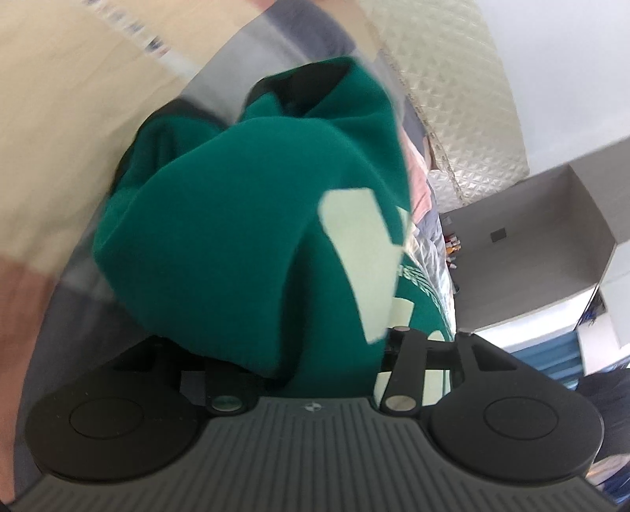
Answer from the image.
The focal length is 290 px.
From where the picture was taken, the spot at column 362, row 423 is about 55 mm away.
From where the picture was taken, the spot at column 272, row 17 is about 351 mm away.
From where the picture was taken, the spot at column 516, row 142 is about 876 mm away.
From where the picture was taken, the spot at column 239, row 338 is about 75 mm away.
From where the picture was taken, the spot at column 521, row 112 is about 833 mm away.
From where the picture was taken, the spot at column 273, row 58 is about 350 mm away.
